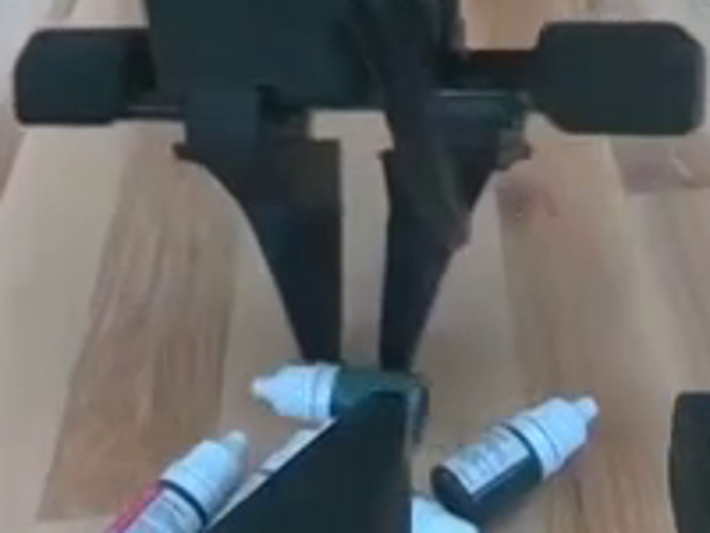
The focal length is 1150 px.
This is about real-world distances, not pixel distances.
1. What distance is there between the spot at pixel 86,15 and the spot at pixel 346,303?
The distance is about 23.3 centimeters.
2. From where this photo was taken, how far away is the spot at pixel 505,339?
34.4 centimeters from the camera.
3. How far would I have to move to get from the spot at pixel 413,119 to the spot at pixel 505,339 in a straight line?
The distance is about 10.7 centimeters.
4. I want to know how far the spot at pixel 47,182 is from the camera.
43.1 centimeters or so.
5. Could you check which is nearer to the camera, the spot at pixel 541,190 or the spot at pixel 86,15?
The spot at pixel 541,190 is closer to the camera.
